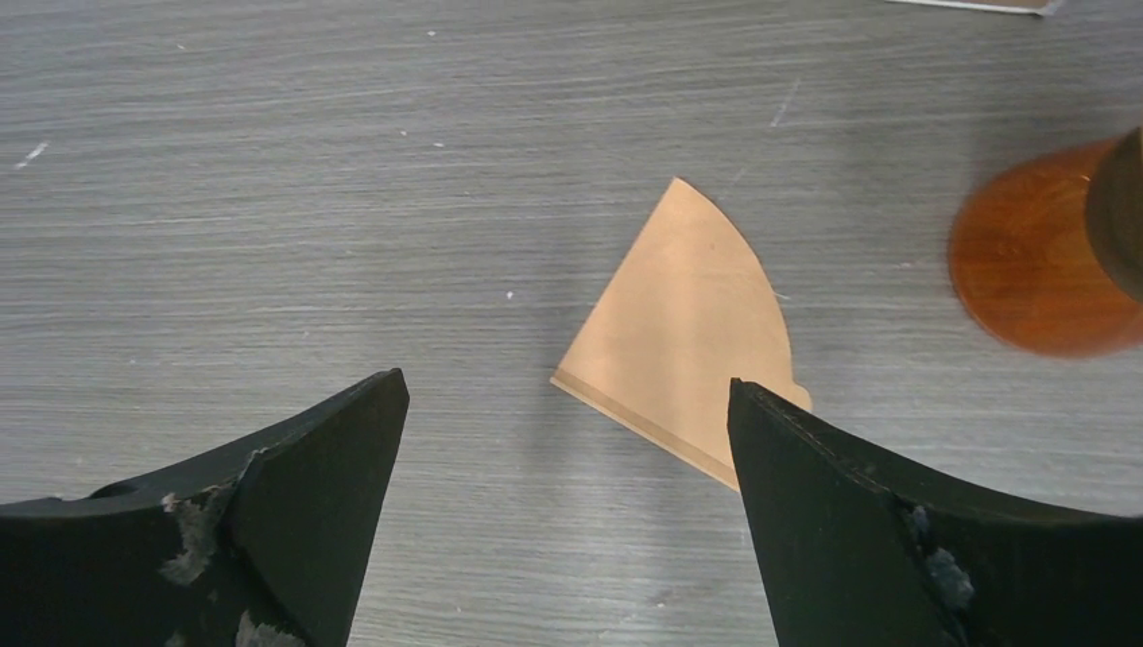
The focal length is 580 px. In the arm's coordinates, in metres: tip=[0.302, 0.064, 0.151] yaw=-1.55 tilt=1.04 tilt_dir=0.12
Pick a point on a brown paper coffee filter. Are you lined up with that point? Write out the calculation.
Brown paper coffee filter: pixel (684, 329)
Going straight down, the gripper lands at: (616, 401)
Gap right in the picture: about 0.033 m
Gap up in the picture: about 0.034 m
Picture right, in the arm's axes = (cos(yaw), sin(yaw)) = (cos(-1.55), sin(-1.55)) = (0.021, -1.000)
Picture up, in the arm's axes = (-sin(yaw), cos(yaw)) = (1.000, 0.021)
Move = gap right * picture right + gap up * picture up = 0.033 * (0.021, -1.000) + 0.034 * (1.000, 0.021) = (0.035, -0.032) m
New position = tip + move = (0.302, 0.064) + (0.035, -0.032) = (0.337, 0.032) m
Length of the move = sqrt(0.035^2 + (-0.032)^2) = 0.047 m
Lined up (within 0.02 m)? 0.047 >= 0.02, so no
